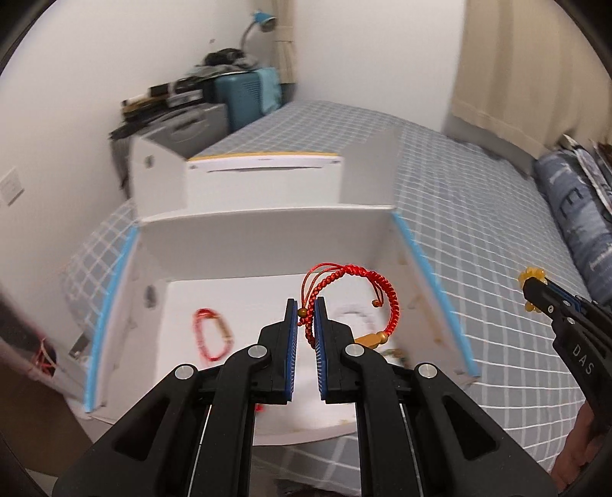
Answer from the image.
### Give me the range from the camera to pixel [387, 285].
5.3 inches

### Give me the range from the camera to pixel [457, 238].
18.1 inches

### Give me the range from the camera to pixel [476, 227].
19.9 inches

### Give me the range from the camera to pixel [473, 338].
11.1 inches

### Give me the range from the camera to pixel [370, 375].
2.5 inches

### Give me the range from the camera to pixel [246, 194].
18.6 inches

